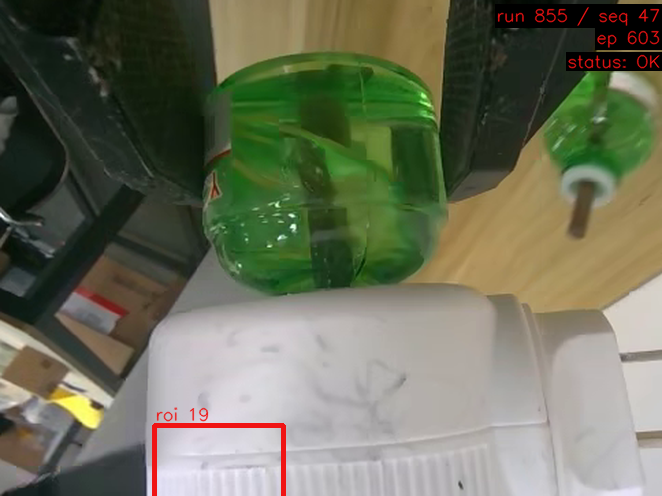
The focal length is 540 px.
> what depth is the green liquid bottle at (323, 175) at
~8.3 centimetres.
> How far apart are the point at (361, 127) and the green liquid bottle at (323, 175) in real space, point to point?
~1.0 centimetres.
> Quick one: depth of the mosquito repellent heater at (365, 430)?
~6.0 centimetres.
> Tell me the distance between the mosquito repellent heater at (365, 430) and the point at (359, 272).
~2.7 centimetres.
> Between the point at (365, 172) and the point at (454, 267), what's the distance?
~34.0 centimetres.
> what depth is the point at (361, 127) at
~8.5 centimetres.
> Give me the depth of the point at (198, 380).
~6.4 centimetres.
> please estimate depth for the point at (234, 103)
~8.7 centimetres.
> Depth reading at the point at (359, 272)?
~8.2 centimetres.
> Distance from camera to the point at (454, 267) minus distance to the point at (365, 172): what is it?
~32.6 centimetres.
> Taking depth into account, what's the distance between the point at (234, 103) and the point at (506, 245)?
~30.4 centimetres.
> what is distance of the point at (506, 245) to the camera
~35.9 centimetres.
